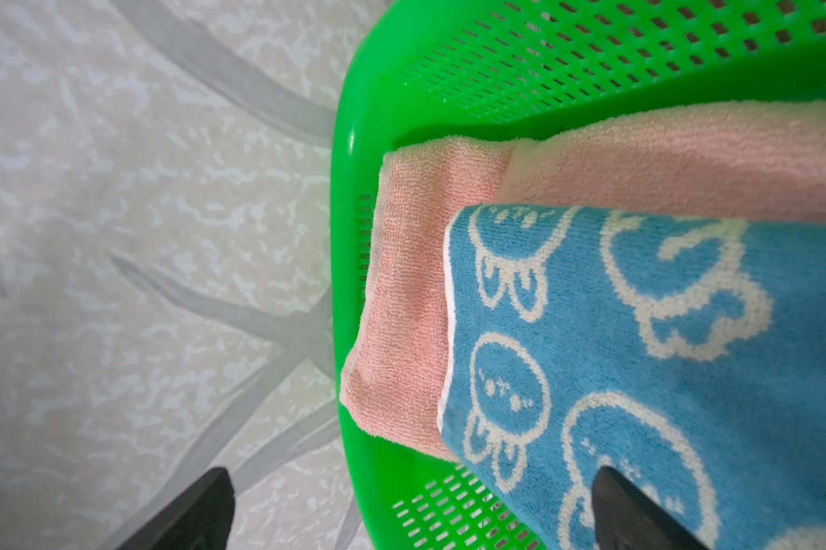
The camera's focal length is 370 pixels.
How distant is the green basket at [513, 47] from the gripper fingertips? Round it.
14cm
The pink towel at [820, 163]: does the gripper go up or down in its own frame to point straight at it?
Up
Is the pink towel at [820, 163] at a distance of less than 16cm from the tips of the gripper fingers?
Yes
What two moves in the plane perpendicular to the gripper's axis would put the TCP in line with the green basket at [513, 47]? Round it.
Right by 4cm and up by 10cm
